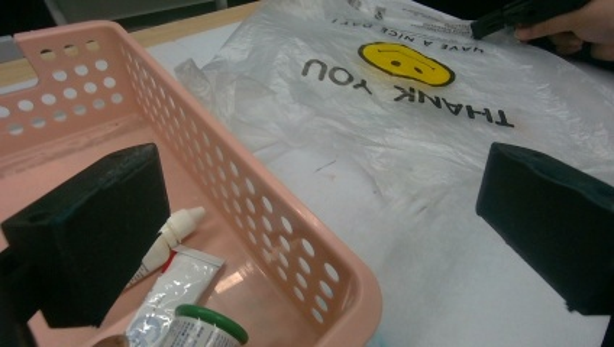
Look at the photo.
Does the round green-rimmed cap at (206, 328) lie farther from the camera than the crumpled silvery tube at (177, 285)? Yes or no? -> No
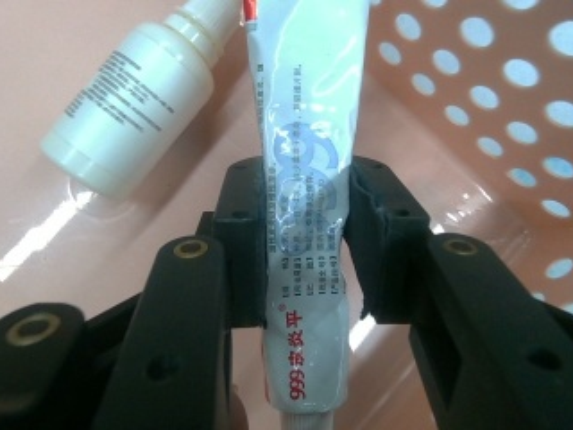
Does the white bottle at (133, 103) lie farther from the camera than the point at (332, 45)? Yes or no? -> Yes
